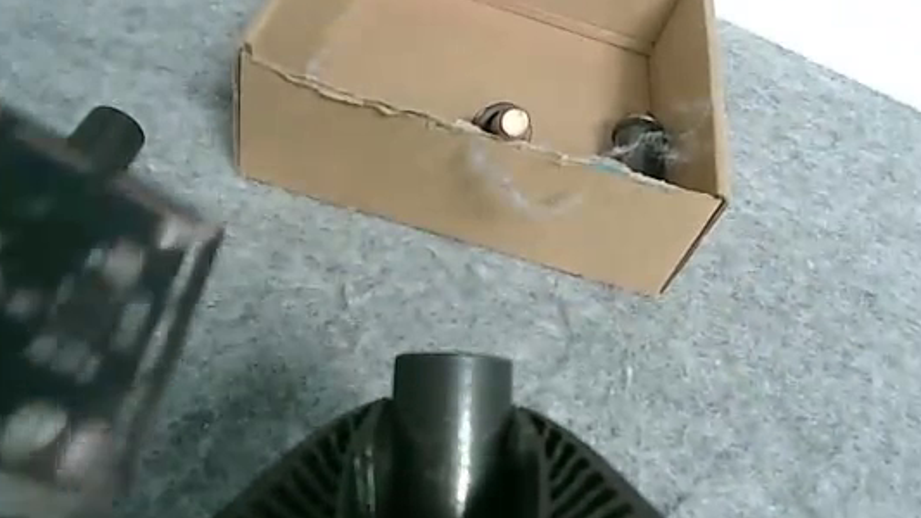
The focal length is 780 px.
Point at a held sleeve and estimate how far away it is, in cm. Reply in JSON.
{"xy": [451, 404], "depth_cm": 12.1}
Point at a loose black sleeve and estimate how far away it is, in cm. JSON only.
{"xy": [104, 132], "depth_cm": 23.4}
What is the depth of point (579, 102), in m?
0.33
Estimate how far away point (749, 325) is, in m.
0.28
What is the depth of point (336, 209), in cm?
25.8
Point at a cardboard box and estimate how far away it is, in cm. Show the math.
Position in the image: (474, 199)
Endpoints: (264, 2), (725, 145)
Size in the image = √((725 - 264)² + (145 - 2)²) = 483 px
True size ≈ 14.9 cm
Depth = focal length · true size / size in the image = 780 · 14.9 / 483 = 24.1 cm
